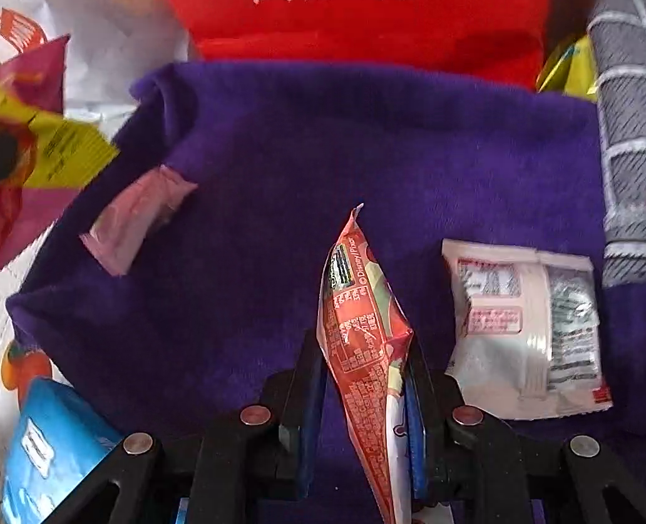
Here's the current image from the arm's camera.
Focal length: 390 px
hey which is further back, the spot at 314,299 or the spot at 604,334 The spot at 314,299.
depth from camera for the red packet at 364,319
Round it. 11 cm.
If I drew a straight line from the red packet at 364,319 to the spot at 554,124, how long would it be? Round it. 13 cm.
Tell me the distance between the camera and the spot at 554,124. Round it. 15 cm.
Depth reading at the spot at 260,273? Round it. 19 cm.
In this image, which is closer: the spot at 437,344 or the spot at 323,234? The spot at 437,344.
how far away is the spot at 467,44 from the camera in this shot
Round it. 16 cm.
